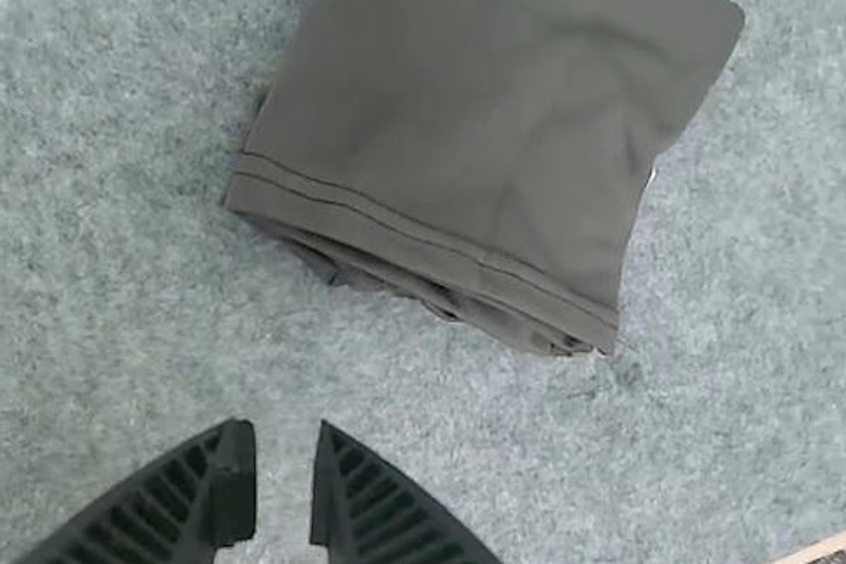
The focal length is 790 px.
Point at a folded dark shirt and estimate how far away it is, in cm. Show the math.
Position in the image: (503, 90)
Opposite edges: (299, 21), (653, 165)
Size in the image = √((653 - 299)² + (165 - 21)²) = 382 px
Physical size ≈ 14.3 cm
Distance from the camera = focal length × physical size / size in the image = 790 × 14.3 / 382 = 29.6 cm
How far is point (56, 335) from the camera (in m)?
0.259
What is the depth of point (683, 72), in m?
0.296
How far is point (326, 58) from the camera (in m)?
0.266
